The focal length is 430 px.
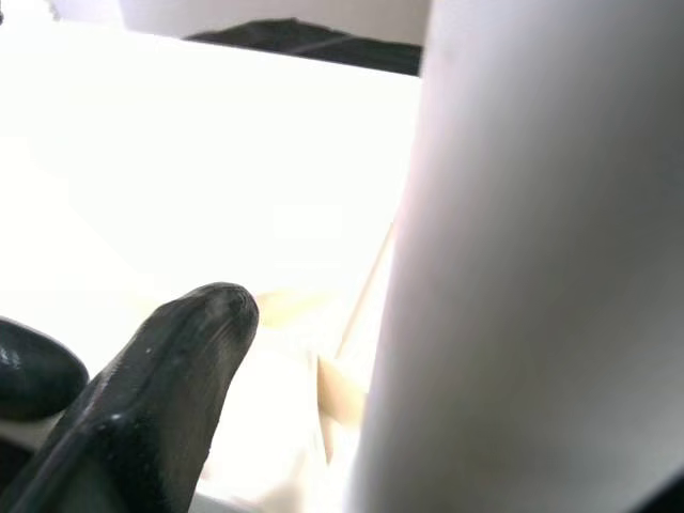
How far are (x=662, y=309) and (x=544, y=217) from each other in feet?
0.051

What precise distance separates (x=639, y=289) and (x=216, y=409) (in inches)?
2.52

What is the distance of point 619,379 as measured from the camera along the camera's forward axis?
0.178ft

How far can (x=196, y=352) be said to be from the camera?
68 mm

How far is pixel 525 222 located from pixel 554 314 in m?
0.012

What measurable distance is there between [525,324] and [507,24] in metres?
0.035

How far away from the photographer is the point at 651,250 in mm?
46

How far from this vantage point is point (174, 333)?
6.8cm

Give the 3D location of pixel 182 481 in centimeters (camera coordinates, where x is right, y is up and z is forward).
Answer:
(-2.3, -3.3, 6.2)

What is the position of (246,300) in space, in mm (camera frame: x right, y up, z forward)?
(-20, -10, 89)

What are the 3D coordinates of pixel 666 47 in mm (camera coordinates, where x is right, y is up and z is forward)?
(31, 20, 42)

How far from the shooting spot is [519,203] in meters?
0.051

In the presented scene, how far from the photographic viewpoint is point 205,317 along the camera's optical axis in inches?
2.92

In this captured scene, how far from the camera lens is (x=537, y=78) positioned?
4.7cm

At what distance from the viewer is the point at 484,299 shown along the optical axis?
0.057 m

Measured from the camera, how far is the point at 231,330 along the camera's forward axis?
0.079 metres

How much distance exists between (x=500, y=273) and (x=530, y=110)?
0.064 feet

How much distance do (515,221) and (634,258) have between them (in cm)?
1.3
